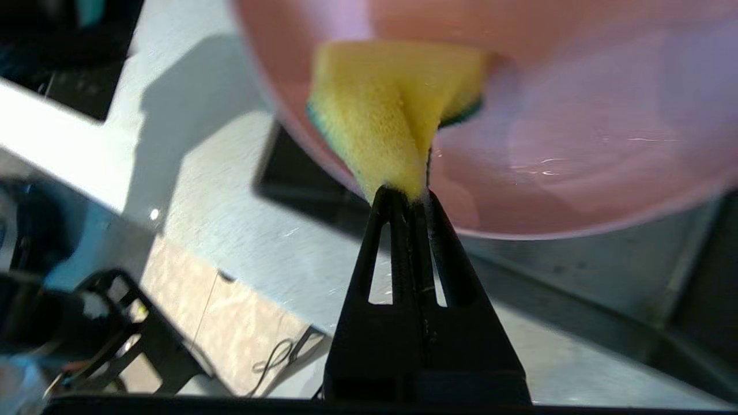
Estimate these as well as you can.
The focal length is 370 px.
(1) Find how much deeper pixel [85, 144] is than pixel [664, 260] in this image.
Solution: 10.3 cm
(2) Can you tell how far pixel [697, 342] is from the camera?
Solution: 38.9 cm
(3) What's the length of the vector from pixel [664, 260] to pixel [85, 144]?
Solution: 81.5 cm
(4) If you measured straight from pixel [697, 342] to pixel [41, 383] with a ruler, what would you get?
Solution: 77.4 cm
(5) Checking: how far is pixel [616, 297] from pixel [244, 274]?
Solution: 46.2 cm
